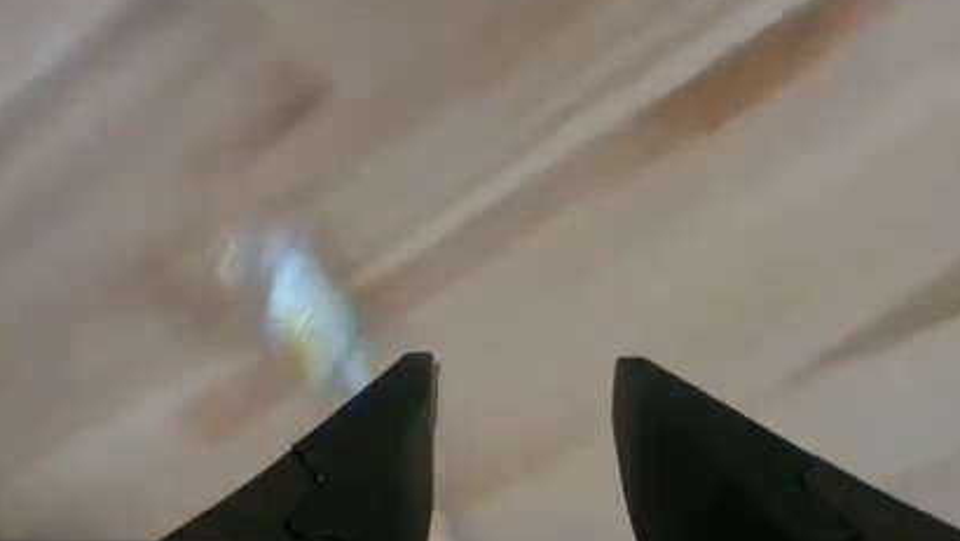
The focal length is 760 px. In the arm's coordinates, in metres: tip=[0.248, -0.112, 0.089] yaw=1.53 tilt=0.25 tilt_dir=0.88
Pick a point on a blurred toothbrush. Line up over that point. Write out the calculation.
Blurred toothbrush: pixel (300, 314)
Going straight down, the gripper lands at: (421, 176)
Offset right in the picture ≈ -0.032 m
Offset up in the picture ≈ -0.039 m
Picture right, in the arm's axes = (cos(yaw), sin(yaw)) = (cos(1.53), sin(1.53)) = (0.041, 0.999)
Picture up, in the arm's axes = (-sin(yaw), cos(yaw)) = (-0.999, 0.041)
Move = offset right × picture right + offset up × picture up = -0.032 × (0.041, 0.999) + (-0.039) × (-0.999, 0.041) = (0.038, -0.034) m
Target = tip + move = (0.248, -0.112) + (0.038, -0.034) = (0.286, -0.146) m
Distance to move = √(0.038² + (-0.034)²) = 0.051 m
Lined up before moving (within 0.02 m)? 0.051 ≥ 0.02, so no
